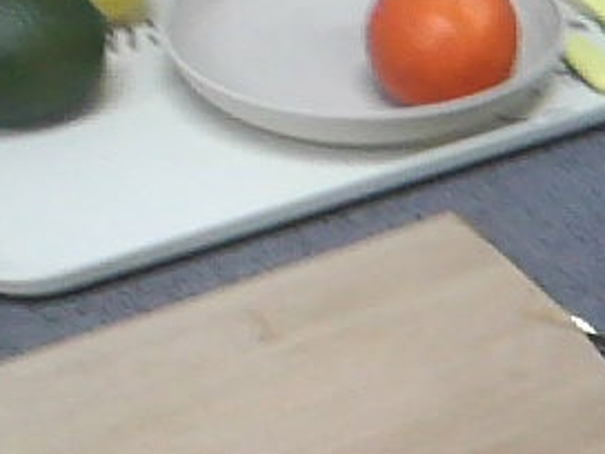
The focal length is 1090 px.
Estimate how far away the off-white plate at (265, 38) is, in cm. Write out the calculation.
Physical size ≈ 19.2 cm
Opposite edges: (167, 42), (561, 42)
Apparent size = 561 - 167 = 394 px
Depth = focal length · physical size / apparent size = 1090 · 19.2 / 394 = 53.1 cm
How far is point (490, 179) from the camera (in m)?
0.483
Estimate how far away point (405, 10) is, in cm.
48.2
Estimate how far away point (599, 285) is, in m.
0.421
